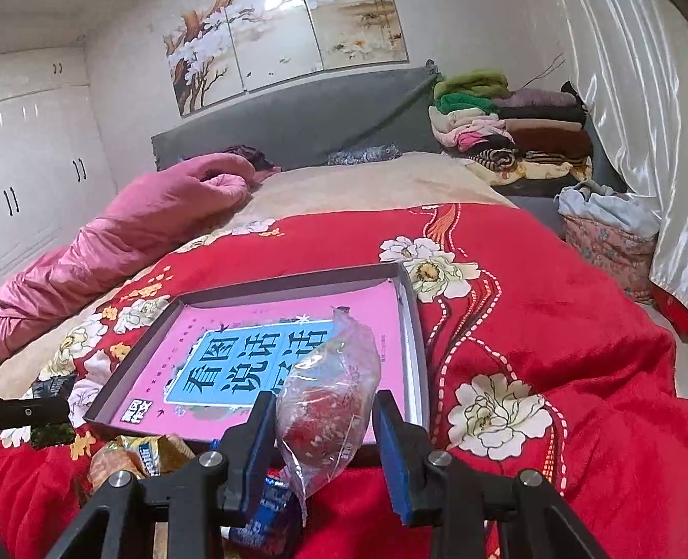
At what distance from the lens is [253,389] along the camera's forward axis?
0.808ft

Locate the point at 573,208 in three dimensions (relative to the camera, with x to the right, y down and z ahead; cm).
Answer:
(101.6, -34.8, 108.6)

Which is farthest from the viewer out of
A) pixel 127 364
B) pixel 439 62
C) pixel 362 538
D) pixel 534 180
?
pixel 439 62

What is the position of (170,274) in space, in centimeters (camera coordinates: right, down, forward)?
(-33.9, -1.7, 54.7)

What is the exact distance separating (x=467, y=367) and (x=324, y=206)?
672 millimetres

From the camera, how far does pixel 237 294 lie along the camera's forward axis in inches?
15.06

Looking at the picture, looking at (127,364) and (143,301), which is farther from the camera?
(143,301)

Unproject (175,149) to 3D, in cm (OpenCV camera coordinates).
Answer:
(-128.2, -106.4, 204.2)

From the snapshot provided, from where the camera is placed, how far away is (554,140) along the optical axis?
1262 mm

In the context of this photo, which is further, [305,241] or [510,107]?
[510,107]

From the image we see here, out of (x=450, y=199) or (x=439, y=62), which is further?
(x=439, y=62)

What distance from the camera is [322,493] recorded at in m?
0.150

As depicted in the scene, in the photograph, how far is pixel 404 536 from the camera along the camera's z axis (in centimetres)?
12.1

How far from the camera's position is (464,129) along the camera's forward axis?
4.634 ft

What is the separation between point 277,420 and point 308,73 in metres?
2.400

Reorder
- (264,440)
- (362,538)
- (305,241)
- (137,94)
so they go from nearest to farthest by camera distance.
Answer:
1. (264,440)
2. (362,538)
3. (305,241)
4. (137,94)

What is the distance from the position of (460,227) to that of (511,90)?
166.4 cm

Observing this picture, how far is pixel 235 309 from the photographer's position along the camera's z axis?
14.86 inches

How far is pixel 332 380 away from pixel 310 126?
209.8 cm

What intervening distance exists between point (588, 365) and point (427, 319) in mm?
158

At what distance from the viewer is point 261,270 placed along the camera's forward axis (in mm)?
483

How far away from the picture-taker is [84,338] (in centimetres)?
35.8

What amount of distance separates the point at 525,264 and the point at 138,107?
3.037 meters
